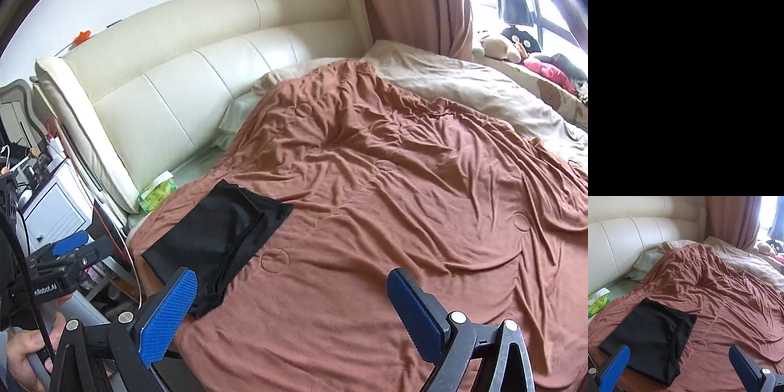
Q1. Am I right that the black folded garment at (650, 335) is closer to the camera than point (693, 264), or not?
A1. yes

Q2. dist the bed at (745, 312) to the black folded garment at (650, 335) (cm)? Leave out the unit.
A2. 47.3

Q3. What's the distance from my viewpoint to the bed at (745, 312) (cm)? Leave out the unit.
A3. 56.0

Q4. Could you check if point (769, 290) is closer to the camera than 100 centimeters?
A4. yes

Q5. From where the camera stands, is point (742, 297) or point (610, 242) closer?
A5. point (610, 242)

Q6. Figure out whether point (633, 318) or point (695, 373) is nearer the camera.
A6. point (695, 373)

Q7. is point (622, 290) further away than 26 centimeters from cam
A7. yes

